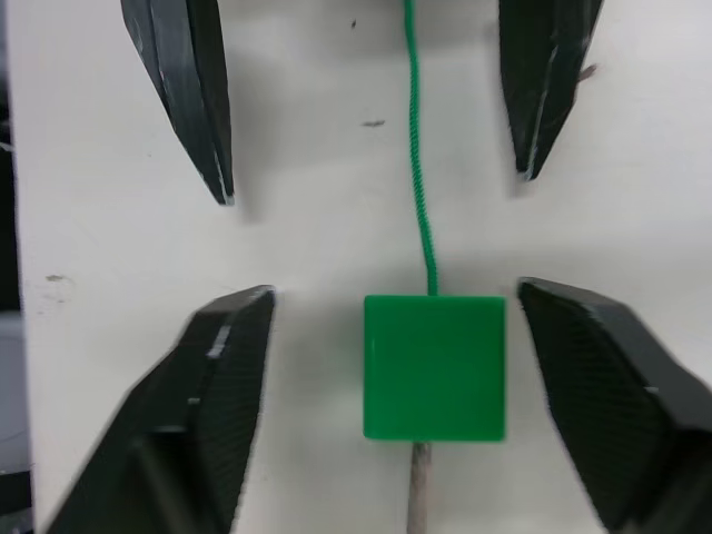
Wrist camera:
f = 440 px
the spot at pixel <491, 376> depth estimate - 4in
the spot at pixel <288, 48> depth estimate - 5in
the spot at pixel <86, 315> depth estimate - 5in
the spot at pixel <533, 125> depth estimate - 4in
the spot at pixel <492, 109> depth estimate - 5in
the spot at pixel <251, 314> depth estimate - 3in
